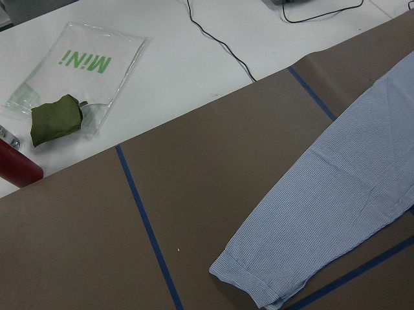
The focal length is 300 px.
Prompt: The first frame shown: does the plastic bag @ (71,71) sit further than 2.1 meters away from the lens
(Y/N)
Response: N

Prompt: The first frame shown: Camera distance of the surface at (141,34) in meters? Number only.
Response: 0.902

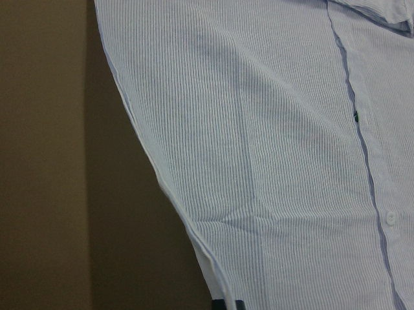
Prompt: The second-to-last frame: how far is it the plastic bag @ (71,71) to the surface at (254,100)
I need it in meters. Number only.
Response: 0.551

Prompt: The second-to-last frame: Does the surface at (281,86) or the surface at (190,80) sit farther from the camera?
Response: surface at (190,80)

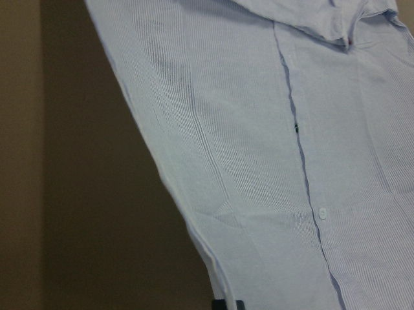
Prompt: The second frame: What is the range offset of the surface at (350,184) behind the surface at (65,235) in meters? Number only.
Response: 0.088

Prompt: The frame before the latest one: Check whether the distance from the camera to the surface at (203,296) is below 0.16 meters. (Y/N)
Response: N

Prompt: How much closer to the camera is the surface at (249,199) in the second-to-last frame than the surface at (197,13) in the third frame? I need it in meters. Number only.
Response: 0.125

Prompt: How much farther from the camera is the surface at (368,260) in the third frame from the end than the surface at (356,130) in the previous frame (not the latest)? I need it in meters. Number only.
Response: 0.141

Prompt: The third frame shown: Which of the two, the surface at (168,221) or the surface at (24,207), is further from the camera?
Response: surface at (168,221)

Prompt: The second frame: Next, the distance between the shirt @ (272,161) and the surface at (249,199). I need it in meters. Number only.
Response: 0.045

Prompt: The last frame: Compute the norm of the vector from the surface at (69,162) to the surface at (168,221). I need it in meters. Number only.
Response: 0.123

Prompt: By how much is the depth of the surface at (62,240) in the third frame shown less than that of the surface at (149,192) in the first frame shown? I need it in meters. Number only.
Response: 0.253

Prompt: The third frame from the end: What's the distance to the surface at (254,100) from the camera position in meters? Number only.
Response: 0.620

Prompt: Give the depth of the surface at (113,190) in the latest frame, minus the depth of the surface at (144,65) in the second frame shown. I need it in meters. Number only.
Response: 0.062

